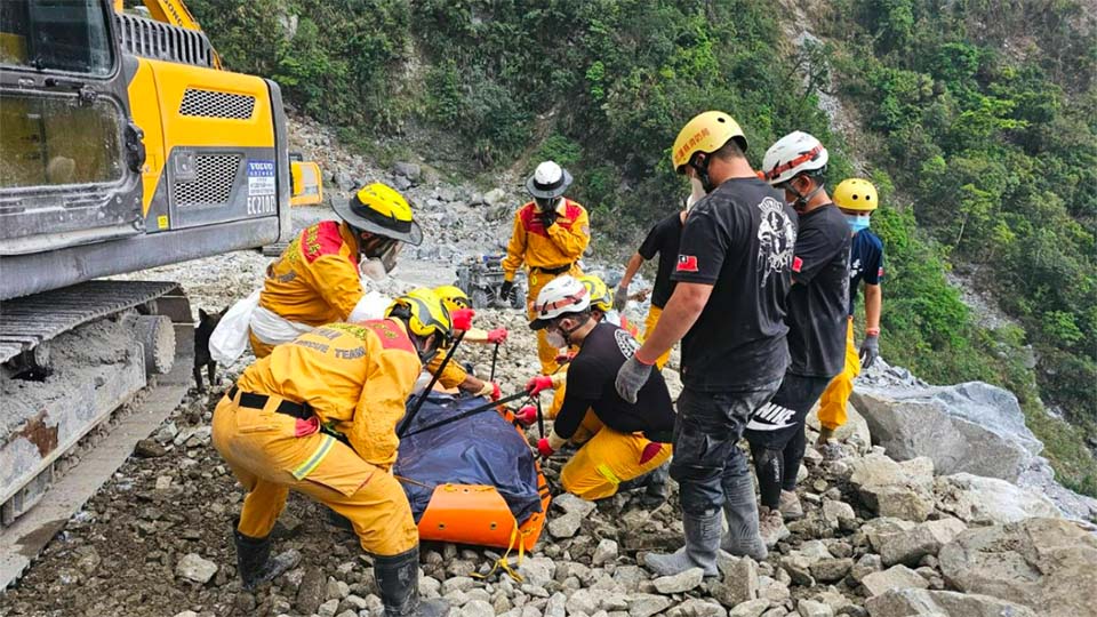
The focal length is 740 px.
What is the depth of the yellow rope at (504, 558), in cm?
344.5
